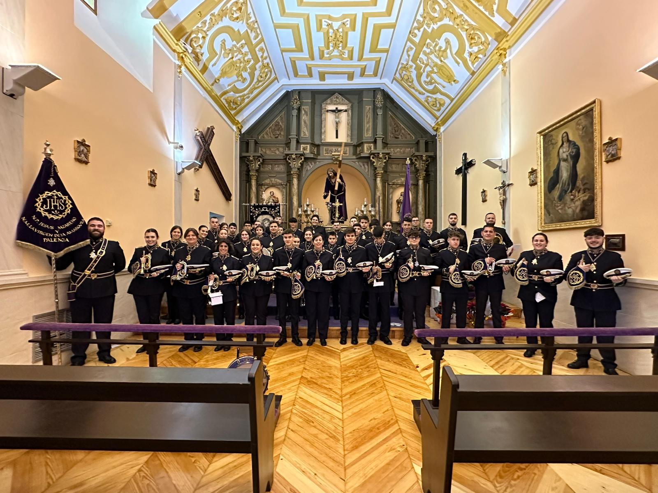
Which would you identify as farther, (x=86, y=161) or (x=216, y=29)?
(x=216, y=29)

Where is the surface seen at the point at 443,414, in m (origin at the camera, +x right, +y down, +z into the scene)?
(0.54, 0.79, 1.56)

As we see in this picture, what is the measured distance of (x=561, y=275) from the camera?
13.9ft

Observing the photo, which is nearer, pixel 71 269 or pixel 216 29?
pixel 71 269

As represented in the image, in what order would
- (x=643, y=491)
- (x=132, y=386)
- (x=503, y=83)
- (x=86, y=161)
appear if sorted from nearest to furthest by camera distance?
(x=132, y=386) → (x=643, y=491) → (x=86, y=161) → (x=503, y=83)

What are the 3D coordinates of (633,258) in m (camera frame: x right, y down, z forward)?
(3.61, 0.14, 3.96)

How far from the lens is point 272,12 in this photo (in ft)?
28.8

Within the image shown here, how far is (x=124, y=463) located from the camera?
2.35m

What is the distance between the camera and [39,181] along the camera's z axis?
3801 millimetres

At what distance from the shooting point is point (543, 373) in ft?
7.79

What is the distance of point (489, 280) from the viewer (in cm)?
498

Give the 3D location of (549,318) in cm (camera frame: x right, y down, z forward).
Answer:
(296, 97, 448)

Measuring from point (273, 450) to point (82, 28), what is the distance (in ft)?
19.4

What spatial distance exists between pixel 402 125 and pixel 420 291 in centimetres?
882

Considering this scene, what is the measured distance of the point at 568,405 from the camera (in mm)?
1367

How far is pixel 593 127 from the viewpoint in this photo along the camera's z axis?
456 centimetres

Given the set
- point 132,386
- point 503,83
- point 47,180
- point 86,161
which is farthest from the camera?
point 503,83

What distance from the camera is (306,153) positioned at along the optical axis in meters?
12.0

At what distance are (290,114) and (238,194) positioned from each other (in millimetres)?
3539

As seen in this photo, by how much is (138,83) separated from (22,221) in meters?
3.43

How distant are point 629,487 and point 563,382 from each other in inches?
56.9

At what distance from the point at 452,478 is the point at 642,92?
4632 mm

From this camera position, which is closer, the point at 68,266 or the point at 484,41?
the point at 68,266
